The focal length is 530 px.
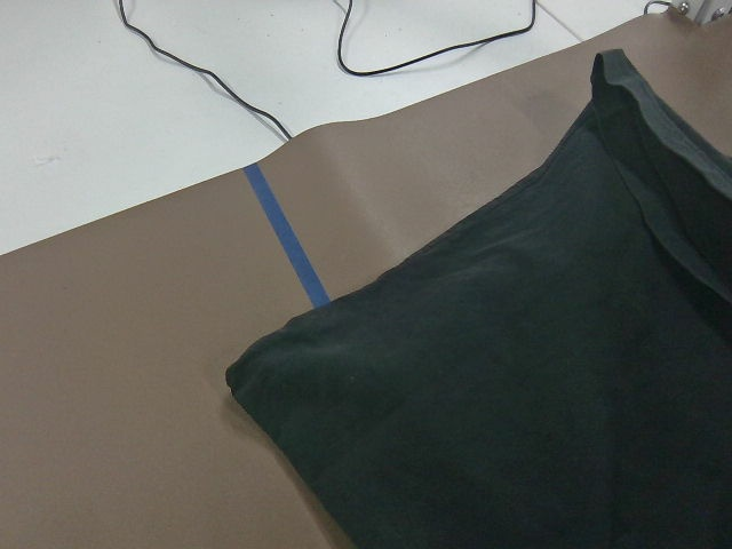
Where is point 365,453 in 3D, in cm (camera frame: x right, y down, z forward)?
(-0.1, 7.9, 24.0)

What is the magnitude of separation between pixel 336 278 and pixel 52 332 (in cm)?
16.1

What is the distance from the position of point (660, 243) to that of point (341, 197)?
0.192m

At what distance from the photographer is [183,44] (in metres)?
0.598

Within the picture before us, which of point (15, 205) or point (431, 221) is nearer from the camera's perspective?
point (431, 221)

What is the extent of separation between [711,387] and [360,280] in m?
0.189

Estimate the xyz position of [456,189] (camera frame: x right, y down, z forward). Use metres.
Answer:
(0.059, -0.057, 0.345)

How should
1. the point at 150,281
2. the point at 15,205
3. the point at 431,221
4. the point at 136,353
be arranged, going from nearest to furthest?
the point at 136,353 → the point at 150,281 → the point at 431,221 → the point at 15,205

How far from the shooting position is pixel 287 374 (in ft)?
0.836

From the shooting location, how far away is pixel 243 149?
20.08 inches

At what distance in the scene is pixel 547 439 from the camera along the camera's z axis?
0.247m

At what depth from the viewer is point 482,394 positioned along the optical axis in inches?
10.02

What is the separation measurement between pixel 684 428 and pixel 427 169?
208 mm

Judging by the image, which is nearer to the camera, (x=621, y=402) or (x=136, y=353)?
(x=621, y=402)

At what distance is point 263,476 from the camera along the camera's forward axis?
9.99 inches

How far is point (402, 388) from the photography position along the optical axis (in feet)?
0.820

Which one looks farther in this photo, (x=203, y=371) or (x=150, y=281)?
(x=150, y=281)

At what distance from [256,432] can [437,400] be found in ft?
0.299

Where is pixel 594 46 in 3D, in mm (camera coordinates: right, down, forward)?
(178, -181, 415)

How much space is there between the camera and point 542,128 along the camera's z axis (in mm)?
373

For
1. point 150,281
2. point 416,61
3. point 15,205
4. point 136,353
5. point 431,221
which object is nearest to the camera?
point 136,353

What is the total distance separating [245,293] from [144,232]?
80 millimetres

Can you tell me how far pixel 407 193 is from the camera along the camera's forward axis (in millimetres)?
342
